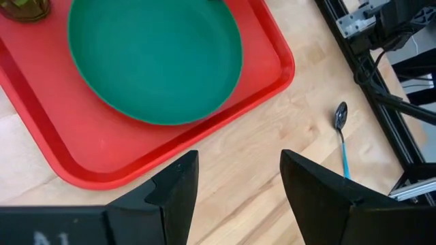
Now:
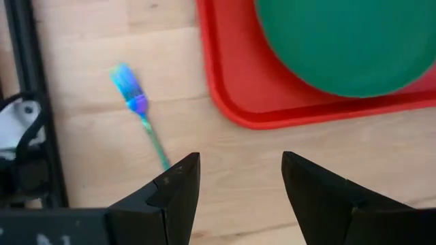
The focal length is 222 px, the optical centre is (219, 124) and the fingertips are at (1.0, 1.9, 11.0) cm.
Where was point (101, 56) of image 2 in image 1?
out of view
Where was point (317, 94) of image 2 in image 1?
[167, 131]
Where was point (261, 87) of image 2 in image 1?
[112, 145]
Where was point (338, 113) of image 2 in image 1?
[187, 141]
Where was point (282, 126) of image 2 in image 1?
[143, 172]
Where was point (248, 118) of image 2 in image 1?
[109, 179]
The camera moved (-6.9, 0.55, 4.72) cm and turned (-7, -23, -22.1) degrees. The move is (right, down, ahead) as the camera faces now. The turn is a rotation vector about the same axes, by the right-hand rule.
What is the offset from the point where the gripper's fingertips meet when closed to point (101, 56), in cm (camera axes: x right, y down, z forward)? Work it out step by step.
In image 1: out of view, so can't triangulate
Depth ≈ 27.6 cm
Right of the camera ≈ -14.9 cm
Down from the camera ≈ -8.6 cm
From the fingertips = (right, down, depth) − fingertips = (-14.9, -8.6, 27.6) − (1.0, 1.9, 11.0) = (-15.9, -10.5, 16.6) cm
Between the fingers? no
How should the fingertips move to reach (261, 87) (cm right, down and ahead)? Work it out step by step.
In image 1: (112, 145)
Lens distortion: small
Corrected for the turn = (112, 145) rotated by (7, 23, 22.1) degrees = (211, 96)
Parallax in x = 211 − 261 = -50 px
Pixels from centre = 211 − 219 = -8 px
Depth = (focal length × move right − pixels from centre × move ahead) ÷ parallax = (222 × (-6.9) − (-8) × 4.72) ÷ (-50) = (-1531.8 − (-37.76)) ÷ (-50) = -1494.04 ÷ (-50) = 29.9 cm
Right of the camera = (x − centre x) × depth ÷ focal length = (261 − 219) × 29.9 ÷ 222 = 5.7 cm
Down from the camera = (y − centre y) × depth ÷ focal length = (87 − 124) × 29.9 ÷ 222 = -5.0 cm
From the fingertips = (right, down, depth) − fingertips = (5.7, -5.0, 29.9) − (1.0, 1.9, 11.0) = (4.7, -6.9, 18.9) cm
Between the fingers? no
